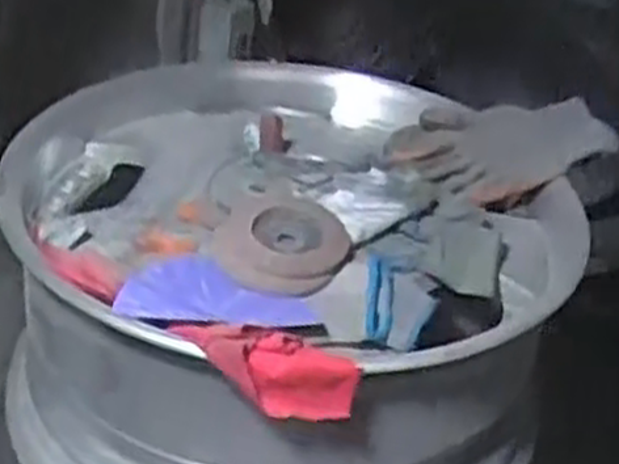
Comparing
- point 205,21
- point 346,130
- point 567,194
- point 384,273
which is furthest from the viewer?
point 205,21

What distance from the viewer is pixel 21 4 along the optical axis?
1201mm

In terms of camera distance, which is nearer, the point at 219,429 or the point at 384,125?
the point at 219,429

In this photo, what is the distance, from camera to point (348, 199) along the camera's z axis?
0.82m

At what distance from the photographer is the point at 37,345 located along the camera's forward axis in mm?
824

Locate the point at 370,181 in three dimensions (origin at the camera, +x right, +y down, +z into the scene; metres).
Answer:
(0.050, -0.042, 0.839)

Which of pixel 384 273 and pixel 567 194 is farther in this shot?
pixel 567 194

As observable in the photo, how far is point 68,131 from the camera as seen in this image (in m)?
0.95

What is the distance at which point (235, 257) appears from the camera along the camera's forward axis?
29.62 inches

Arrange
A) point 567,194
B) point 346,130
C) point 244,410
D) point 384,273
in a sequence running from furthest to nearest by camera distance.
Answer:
point 346,130 → point 567,194 → point 384,273 → point 244,410

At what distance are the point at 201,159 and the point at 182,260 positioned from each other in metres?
0.15

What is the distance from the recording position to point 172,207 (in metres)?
0.82

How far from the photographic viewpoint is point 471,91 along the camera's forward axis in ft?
5.12

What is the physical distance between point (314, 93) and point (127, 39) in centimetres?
29.7

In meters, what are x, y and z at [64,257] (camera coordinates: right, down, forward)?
(-0.179, 0.019, 0.754)

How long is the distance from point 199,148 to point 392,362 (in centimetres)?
32.1

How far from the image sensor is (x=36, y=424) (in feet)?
2.77

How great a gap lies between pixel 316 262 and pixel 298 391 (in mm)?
116

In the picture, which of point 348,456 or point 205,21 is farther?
point 205,21

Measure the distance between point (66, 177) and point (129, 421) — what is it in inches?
11.01

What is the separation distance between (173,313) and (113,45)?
1.991 ft

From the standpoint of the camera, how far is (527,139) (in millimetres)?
930

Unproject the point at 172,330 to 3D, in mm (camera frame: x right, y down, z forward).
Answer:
(-92, 66, 690)
